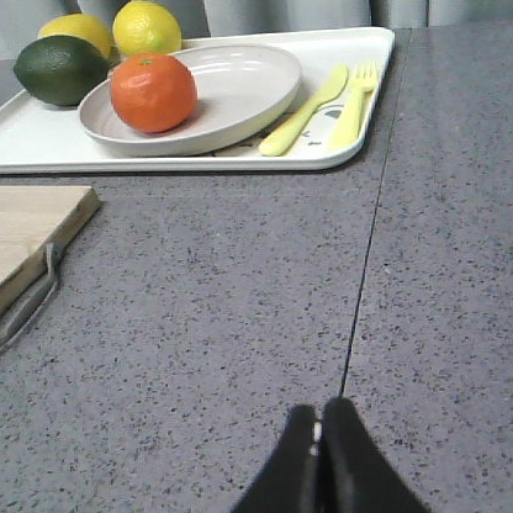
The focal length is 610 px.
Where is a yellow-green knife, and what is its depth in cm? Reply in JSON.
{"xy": [285, 135], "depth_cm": 48.6}
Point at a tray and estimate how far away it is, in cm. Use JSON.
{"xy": [27, 136], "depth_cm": 56.8}
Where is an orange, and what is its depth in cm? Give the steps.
Pixel: (153, 86)
Edge pixels: (111, 93), (196, 93)
Size in the image = 196 - 111 = 85 px
Actual size ≈ 6.9 cm
Distance = focal length × actual size / size in the image = 610 × 6.9 / 85 = 49.5 cm
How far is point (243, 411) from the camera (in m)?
0.293
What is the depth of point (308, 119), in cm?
51.5
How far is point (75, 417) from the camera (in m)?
0.306
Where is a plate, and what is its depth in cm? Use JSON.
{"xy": [246, 83], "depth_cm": 59.5}
